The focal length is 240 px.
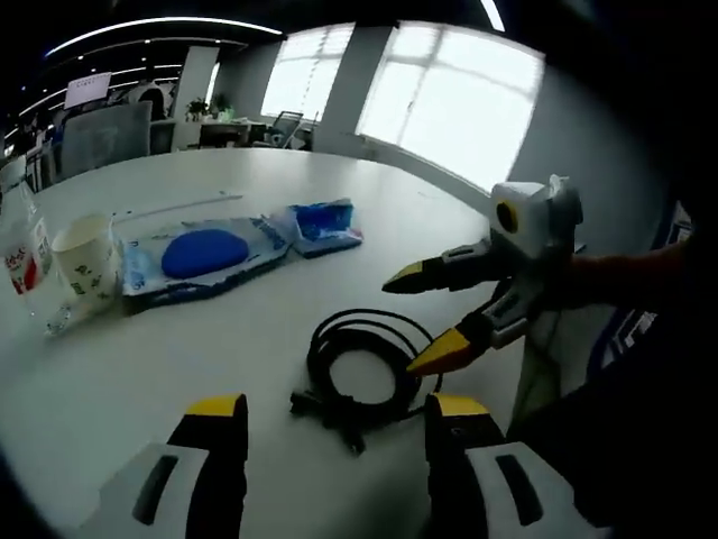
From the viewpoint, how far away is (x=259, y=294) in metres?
0.239

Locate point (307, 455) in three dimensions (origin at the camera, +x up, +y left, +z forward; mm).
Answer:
(-122, 31, 136)

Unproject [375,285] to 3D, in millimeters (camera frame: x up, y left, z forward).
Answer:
(-2, -30, 300)

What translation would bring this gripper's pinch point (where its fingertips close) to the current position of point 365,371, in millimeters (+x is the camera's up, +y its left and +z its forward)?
(-27, -15, 80)

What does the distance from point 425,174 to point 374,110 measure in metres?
1.020

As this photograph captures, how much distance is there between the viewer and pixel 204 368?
0.161 meters

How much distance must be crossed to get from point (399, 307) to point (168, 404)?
0.859 feet

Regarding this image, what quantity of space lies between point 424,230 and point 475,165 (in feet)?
6.019

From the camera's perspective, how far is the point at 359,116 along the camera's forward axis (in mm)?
2223

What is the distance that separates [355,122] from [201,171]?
96.32 inches

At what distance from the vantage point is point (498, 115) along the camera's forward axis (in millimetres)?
1360

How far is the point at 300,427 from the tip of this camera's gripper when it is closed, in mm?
71

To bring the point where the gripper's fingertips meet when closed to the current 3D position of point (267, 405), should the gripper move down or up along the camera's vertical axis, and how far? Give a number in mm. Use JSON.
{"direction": "down", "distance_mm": 42}

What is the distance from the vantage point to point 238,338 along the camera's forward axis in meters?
0.194

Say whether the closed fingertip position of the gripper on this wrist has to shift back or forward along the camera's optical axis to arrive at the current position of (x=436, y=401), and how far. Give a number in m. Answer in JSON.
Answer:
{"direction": "back", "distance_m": 0.035}

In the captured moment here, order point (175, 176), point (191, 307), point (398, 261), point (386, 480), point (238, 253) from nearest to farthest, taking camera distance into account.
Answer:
point (386, 480)
point (191, 307)
point (238, 253)
point (398, 261)
point (175, 176)

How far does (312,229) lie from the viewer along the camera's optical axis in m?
0.342

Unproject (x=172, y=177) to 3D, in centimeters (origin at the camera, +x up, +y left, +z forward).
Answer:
(26.4, 44.4, 42.2)

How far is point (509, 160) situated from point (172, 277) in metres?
2.272

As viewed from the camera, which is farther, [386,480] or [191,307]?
[191,307]

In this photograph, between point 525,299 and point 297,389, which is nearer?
point 525,299

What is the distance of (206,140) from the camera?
2130 millimetres

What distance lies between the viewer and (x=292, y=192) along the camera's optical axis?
466 mm

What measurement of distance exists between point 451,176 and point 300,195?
1928 millimetres

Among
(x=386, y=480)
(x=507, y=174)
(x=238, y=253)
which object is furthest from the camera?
(x=507, y=174)

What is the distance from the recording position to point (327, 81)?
2.263 metres

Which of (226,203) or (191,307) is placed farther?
(226,203)
